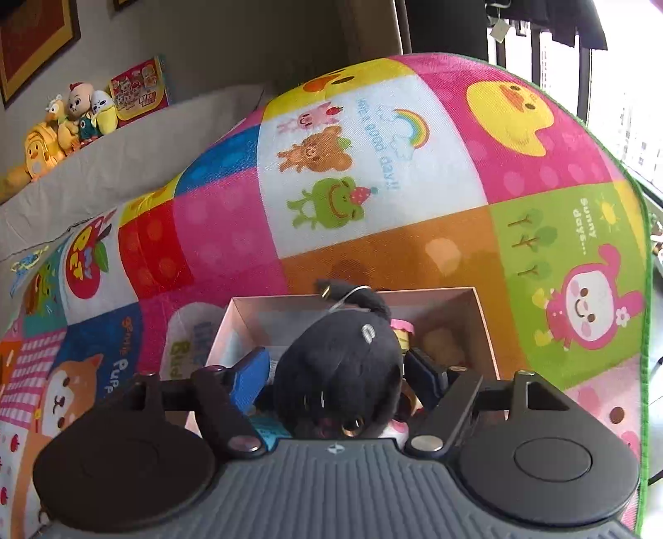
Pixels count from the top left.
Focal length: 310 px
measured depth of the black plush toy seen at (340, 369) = 11.8 centimetres
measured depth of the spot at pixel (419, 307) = 22.9 centimetres
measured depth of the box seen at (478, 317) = 19.9 centimetres
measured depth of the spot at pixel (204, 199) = 27.9 centimetres
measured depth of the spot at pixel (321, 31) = 73.0 centimetres
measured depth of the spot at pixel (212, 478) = 4.8 centimetres
